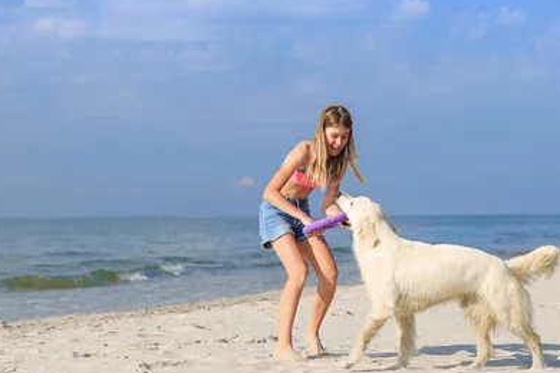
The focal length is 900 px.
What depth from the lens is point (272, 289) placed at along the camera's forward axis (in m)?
18.0

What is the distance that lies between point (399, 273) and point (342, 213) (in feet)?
2.04

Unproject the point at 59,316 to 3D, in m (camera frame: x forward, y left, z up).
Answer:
(13.92, 3.37, -1.99)

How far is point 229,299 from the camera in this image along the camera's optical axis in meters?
15.3

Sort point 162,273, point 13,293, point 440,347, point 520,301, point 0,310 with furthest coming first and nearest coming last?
point 162,273, point 13,293, point 0,310, point 440,347, point 520,301

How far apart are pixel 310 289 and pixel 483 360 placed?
31.4 feet

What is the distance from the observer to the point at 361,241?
260 inches

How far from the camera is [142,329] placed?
9.87 m

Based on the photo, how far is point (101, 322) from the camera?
37.9 ft

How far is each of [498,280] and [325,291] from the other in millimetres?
1507

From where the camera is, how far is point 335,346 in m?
8.32

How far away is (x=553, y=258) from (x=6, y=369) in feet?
13.9

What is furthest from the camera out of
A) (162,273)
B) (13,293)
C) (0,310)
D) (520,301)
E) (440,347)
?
(162,273)

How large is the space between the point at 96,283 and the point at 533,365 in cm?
1515

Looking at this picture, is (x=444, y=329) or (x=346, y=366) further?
(x=444, y=329)

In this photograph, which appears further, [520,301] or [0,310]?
[0,310]

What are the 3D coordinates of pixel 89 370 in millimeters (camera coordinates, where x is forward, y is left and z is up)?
(6912, 1445, -1402)

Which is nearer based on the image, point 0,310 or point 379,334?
point 379,334

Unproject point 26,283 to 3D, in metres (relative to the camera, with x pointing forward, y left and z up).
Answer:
(20.22, 5.64, -2.16)

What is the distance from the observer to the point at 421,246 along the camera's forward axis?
664 cm

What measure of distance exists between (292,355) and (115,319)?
17.7ft

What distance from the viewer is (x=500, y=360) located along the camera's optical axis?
7.24 m

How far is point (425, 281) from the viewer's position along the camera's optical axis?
648 centimetres
